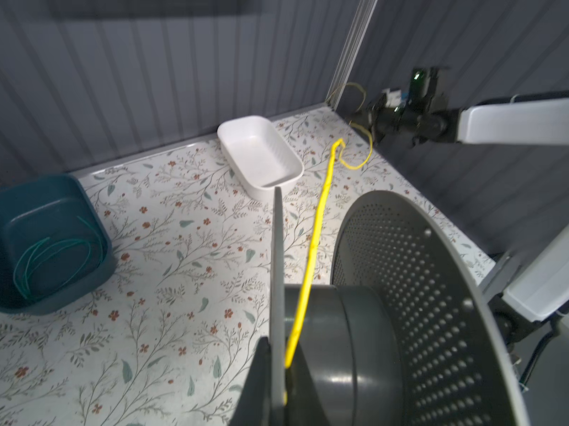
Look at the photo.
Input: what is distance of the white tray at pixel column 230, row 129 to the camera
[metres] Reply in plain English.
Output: The depth of the white tray at pixel column 230, row 129 is 0.665 m.
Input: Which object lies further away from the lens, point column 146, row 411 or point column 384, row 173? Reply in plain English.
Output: For point column 146, row 411 versus point column 384, row 173, the deeper object is point column 384, row 173.
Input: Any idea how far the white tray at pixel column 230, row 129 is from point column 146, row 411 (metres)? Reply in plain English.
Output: The distance of the white tray at pixel column 230, row 129 from point column 146, row 411 is about 0.592 m.
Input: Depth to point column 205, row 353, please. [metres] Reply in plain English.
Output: From where the picture was taken, point column 205, row 353 is about 0.411 m away.
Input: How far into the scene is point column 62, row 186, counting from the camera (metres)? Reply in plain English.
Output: The estimated depth of point column 62, row 186 from the camera is 0.476 m.
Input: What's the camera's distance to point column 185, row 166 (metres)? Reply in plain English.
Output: From where the picture was taken, point column 185, row 166 is about 0.624 m away.
